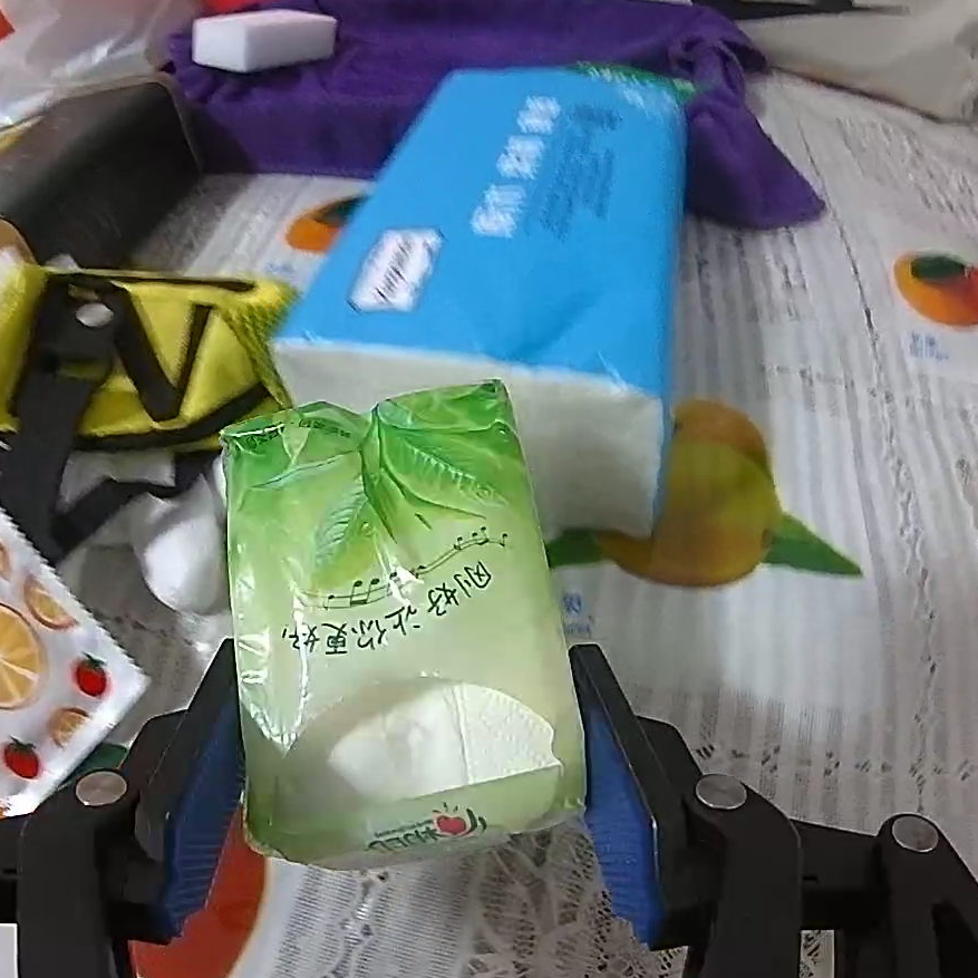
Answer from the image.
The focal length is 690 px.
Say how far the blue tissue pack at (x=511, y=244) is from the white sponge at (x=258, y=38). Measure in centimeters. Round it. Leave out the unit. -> 31
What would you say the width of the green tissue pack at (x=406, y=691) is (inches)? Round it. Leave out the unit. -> 2
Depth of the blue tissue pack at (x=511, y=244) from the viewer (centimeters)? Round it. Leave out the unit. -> 15
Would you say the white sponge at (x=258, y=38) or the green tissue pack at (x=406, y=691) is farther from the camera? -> white sponge
